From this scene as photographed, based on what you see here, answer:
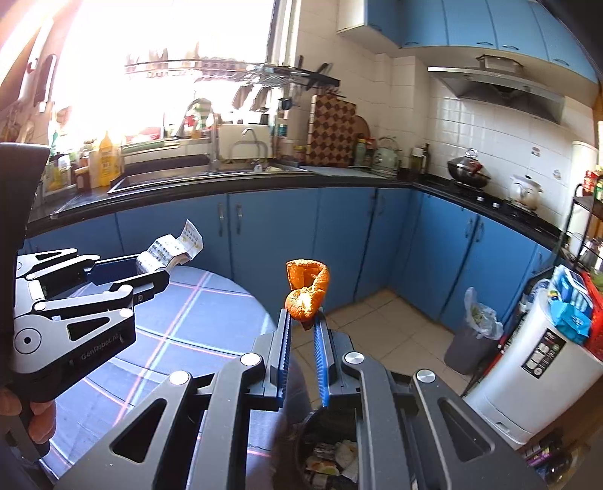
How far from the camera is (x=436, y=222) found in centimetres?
116.3

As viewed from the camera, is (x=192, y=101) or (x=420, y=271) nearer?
(x=192, y=101)

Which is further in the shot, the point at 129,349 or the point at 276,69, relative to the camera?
the point at 276,69

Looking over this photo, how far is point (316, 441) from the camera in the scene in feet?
1.43

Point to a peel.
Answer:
[308,289]

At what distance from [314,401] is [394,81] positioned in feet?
7.08

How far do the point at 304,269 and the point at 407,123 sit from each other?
5.820 feet

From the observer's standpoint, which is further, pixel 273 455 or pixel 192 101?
pixel 192 101

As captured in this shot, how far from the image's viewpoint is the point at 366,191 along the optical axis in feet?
3.45

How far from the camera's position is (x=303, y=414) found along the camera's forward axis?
0.45 meters

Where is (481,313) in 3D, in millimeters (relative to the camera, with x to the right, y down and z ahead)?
(916, 291, 886)

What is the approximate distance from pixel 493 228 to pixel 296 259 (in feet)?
3.35

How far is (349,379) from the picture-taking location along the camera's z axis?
69mm

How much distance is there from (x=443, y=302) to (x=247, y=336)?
50.14 inches

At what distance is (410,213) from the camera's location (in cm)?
130.6

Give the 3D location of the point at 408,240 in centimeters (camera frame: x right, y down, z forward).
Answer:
(68.2, -10.3, 136.0)

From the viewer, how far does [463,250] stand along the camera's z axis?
1.04 m

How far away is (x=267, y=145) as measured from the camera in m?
1.14
